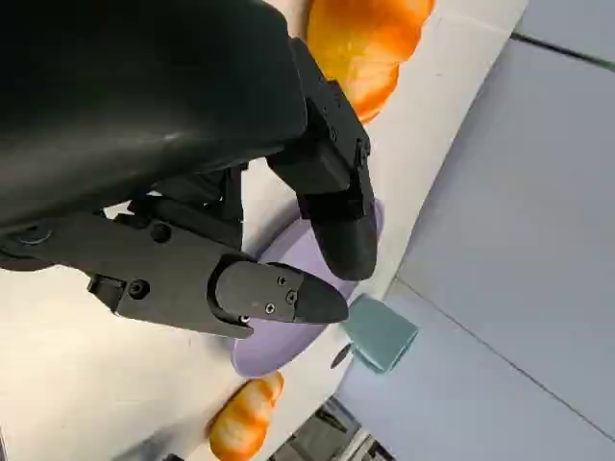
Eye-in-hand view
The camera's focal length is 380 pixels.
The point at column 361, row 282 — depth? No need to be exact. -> 541 mm
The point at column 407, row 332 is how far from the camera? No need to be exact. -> 518 mm
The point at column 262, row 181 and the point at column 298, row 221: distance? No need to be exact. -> 50 mm
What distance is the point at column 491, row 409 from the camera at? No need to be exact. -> 588 mm
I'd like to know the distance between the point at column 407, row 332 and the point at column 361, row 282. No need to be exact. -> 92 mm
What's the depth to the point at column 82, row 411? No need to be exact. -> 222 mm
